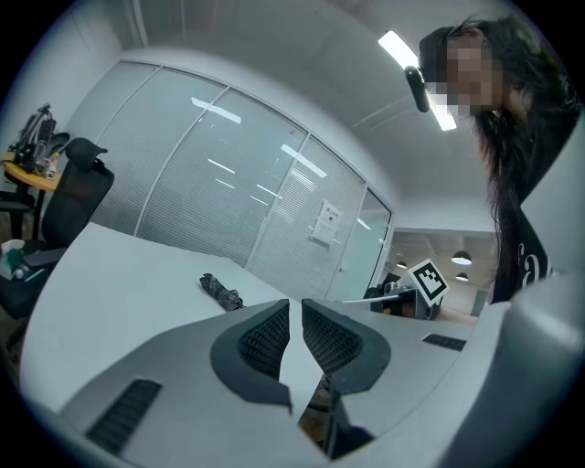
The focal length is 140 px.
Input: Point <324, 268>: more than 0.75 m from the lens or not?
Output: Yes
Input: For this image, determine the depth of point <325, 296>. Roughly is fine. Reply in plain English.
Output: 1.7 m, roughly.
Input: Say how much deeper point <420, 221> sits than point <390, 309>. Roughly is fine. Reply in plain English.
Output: About 1.7 m further away.
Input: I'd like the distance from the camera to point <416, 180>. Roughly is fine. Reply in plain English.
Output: Roughly 2.1 m from the viewpoint.
